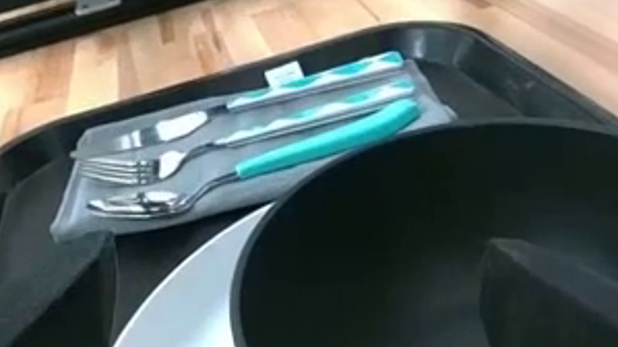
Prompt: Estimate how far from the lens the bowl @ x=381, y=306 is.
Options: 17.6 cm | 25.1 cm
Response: 25.1 cm

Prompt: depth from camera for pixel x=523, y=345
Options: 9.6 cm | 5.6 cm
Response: 9.6 cm

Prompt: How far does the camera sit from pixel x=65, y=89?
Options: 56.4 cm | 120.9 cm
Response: 56.4 cm

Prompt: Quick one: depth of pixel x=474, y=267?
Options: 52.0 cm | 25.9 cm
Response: 25.9 cm

